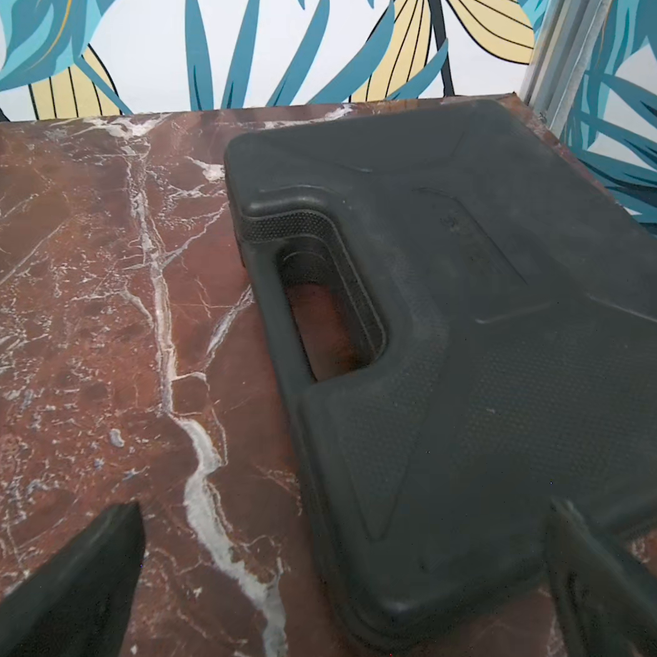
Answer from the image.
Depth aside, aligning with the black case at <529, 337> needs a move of 6.9 cm to the right and 0.2 cm up.
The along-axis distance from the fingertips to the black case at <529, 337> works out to 6.9 cm.
